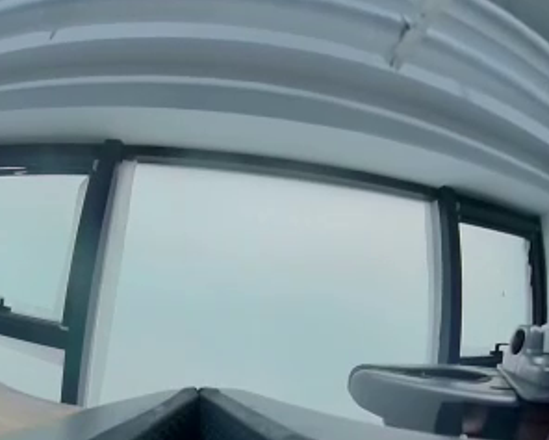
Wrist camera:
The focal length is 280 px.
Relative to the camera, pixel <76, 158> sits at a depth of 42.2 in.
Relative to the camera, pixel <425, 329> sits at a depth of 50.7 in.
Relative to the camera, pixel <104, 177> sits at a depth of 41.3 in.
